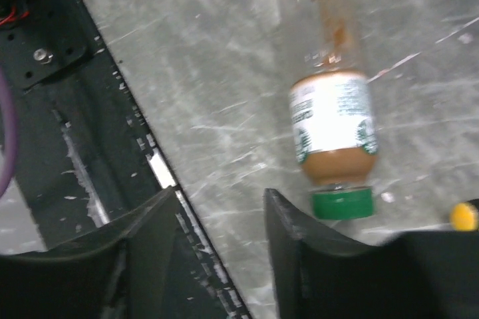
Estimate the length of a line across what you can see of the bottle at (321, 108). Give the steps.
Real span ≈ 5.1 cm
Edges: (291, 113), (370, 101)
Apparent span = √((370 - 291)² + (113 - 101)²) = 80 px
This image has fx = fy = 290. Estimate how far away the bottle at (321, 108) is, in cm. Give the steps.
Distance = focal length × real span / apparent span = 290 × 5.1 / 80 = 18.5 cm
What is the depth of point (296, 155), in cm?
22.7
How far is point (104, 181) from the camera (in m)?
0.234
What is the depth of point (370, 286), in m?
0.045
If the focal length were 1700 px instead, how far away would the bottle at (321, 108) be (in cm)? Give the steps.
Distance = focal length × real span / apparent span = 1700 × 5.1 / 80 = 108.4 cm
